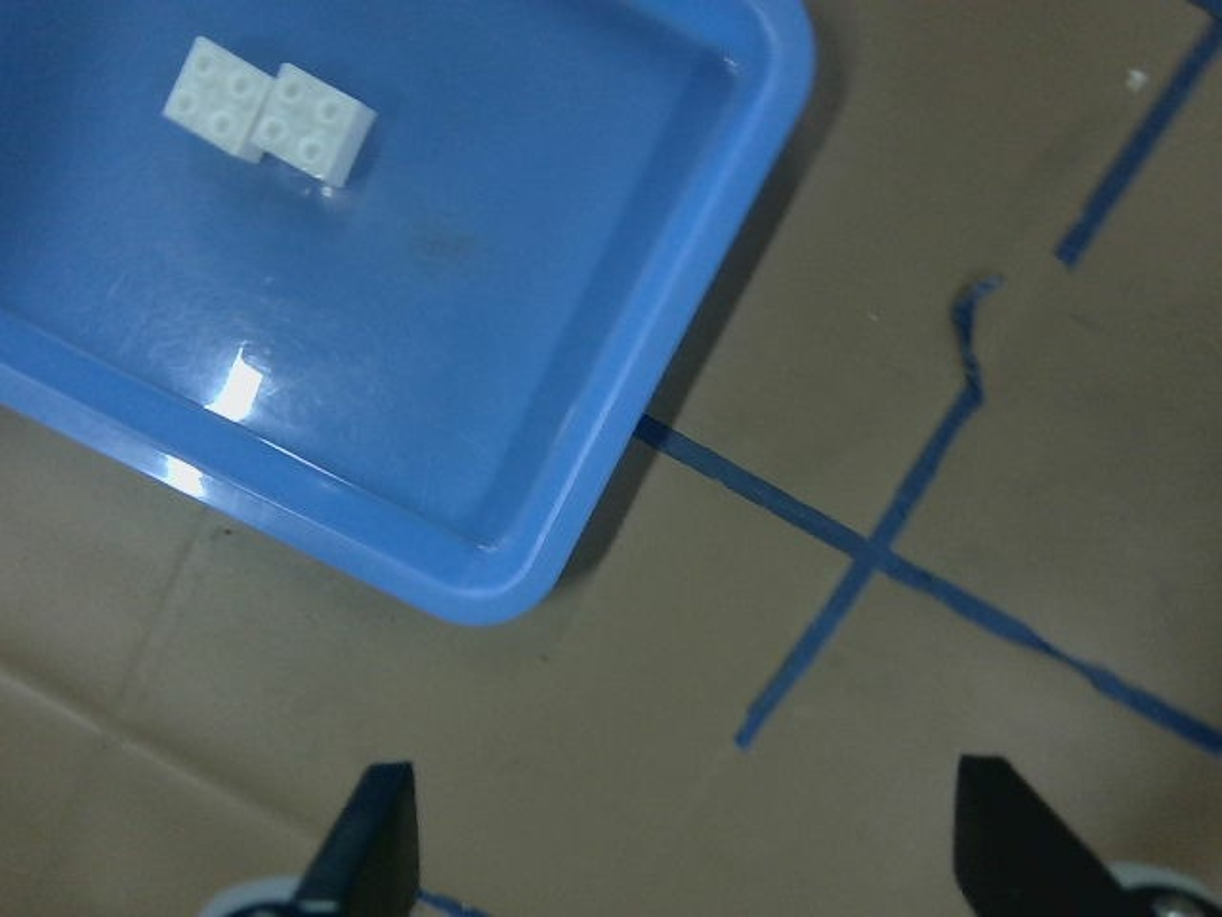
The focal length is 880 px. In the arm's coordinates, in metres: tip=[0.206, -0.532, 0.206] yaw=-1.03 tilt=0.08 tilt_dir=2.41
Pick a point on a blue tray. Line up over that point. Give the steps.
Blue tray: pixel (401, 367)
Going straight down, the gripper lands at: (683, 540)
Offset right in the image ≈ -0.115 m
Offset up in the image ≈ 0.073 m
Image right, in the arm's axes = (cos(yaw), sin(yaw)) = (cos(-1.03), sin(-1.03)) = (0.515, -0.857)
Image up, in the arm's axes = (-sin(yaw), cos(yaw)) = (0.857, 0.515)
Move = offset right × image right + offset up × image up = -0.115 × (0.515, -0.857) + 0.073 × (0.857, 0.515) = (0.003, 0.136) m
Target = tip + move = (0.206, -0.532) + (0.003, 0.136) = (0.209, -0.396) m
Distance to move = √(0.003² + 0.136²) = 0.136 m
Lined up before the move (within 0.02 m)? 0.136 ≥ 0.02, so no
